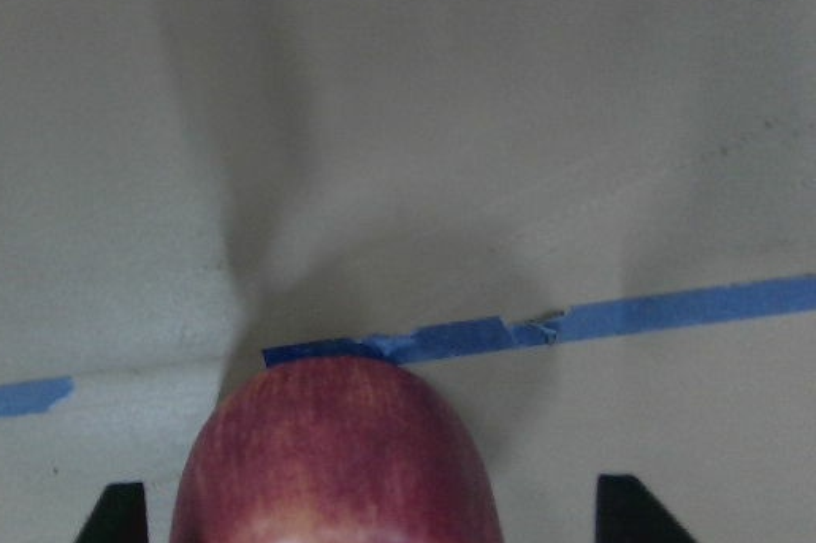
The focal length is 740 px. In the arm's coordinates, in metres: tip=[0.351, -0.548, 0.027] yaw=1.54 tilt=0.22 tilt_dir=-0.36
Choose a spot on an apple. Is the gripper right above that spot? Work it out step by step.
Apple: pixel (335, 489)
Going straight down, the gripper lands at: (366, 494)
Gap right in the image ≈ -0.006 m
Gap up in the image ≈ 0.014 m
Image right, in the arm's axes = (cos(yaw), sin(yaw)) = (cos(1.54), sin(1.54)) = (0.031, 1.000)
Image up, in the arm's axes = (-sin(yaw), cos(yaw)) = (-1.000, 0.031)
Move = gap right * image right + gap up * image up = -0.006 * (0.031, 1.000) + 0.014 * (-1.000, 0.031) = (-0.014, -0.006) m
New position = tip + move = (0.351, -0.548) + (-0.014, -0.006) = (0.337, -0.554) m
Length of the move = sqrt((-0.014)^2 + (-0.006)^2) = 0.015 m
Lined up (within 0.02 m)? 0.015 < 0.02, so yes
